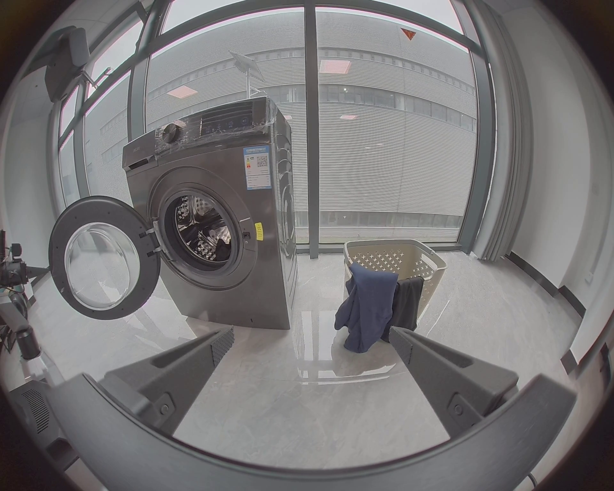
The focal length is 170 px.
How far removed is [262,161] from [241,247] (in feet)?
0.87

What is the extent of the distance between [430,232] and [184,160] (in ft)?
5.78

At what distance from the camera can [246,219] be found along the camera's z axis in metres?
0.46

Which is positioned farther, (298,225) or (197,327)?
(298,225)

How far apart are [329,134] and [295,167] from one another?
0.33 m

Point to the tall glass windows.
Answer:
(396,127)

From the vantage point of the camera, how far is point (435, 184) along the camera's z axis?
111.4 cm

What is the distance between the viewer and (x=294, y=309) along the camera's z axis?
80.9 centimetres

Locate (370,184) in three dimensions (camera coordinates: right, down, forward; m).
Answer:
(0.470, -0.451, 1.139)

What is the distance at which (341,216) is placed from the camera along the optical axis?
1261mm

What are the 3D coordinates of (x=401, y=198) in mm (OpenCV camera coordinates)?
(747, -370, 1182)

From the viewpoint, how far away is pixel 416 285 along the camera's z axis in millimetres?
478

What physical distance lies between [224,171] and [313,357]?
70.7 centimetres

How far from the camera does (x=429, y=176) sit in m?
1.09

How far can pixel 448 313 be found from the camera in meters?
0.68

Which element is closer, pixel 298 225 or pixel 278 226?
pixel 278 226

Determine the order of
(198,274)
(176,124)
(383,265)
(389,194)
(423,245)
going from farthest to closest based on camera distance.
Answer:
1. (389,194)
2. (383,265)
3. (423,245)
4. (198,274)
5. (176,124)

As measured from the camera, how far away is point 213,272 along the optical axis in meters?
0.56
